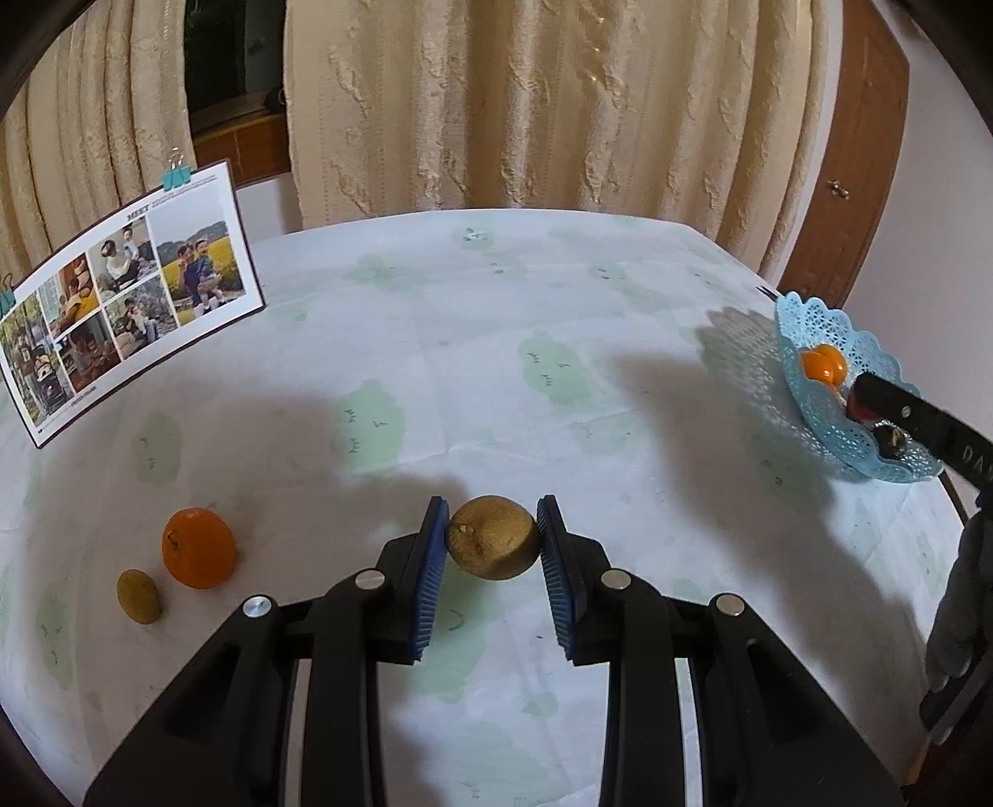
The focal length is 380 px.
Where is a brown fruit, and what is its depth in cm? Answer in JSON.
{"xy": [494, 542], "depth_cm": 10.2}
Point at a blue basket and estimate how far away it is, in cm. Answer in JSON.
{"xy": [805, 326], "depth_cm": 27.0}
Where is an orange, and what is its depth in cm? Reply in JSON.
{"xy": [198, 542], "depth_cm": 12.0}
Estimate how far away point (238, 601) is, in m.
0.129
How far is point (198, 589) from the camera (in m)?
0.128
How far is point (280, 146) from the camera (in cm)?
45.1
